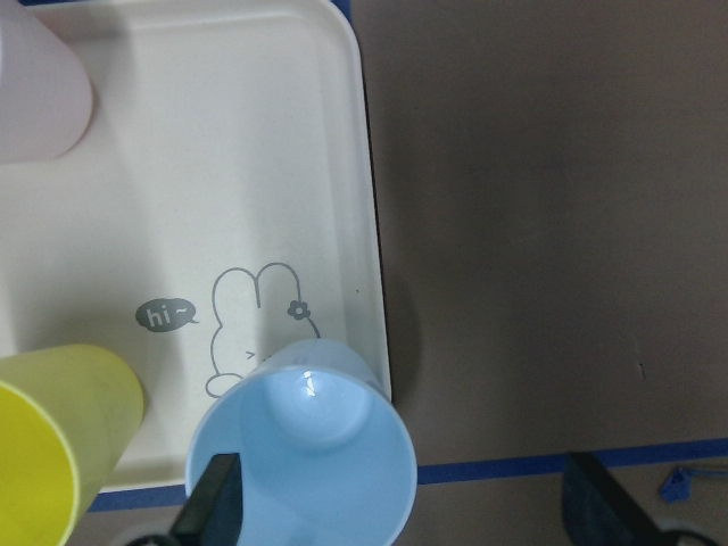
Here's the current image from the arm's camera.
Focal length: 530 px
Query: The gripper must shift which way to line up with the pale blue cup seen at (302,455), left or right? Answer in JSON.
Result: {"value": "left"}
Query: Along the direction of approach, how far does the pale blue cup seen at (302,455) lie ahead of the tips? (Unit: cm) Answer in JSON.
Result: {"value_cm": 8.4}
